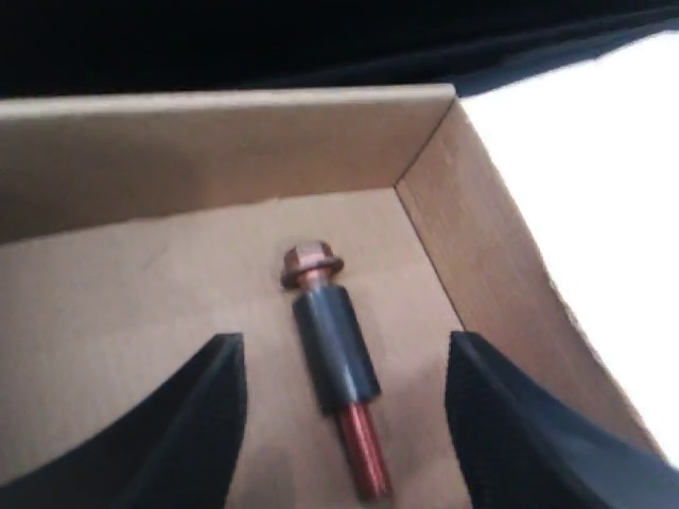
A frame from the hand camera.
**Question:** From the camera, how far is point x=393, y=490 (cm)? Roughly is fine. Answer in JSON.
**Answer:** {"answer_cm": 15}

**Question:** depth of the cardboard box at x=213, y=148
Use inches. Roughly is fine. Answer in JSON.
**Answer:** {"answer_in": 6}

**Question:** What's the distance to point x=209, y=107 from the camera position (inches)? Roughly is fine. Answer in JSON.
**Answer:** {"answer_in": 5}

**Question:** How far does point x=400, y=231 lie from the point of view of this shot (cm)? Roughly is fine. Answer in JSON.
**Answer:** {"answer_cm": 20}

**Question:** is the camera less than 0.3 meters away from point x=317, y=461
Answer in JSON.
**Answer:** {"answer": true}

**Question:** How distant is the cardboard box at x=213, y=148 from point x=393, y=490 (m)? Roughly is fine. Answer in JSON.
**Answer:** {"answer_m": 0.11}

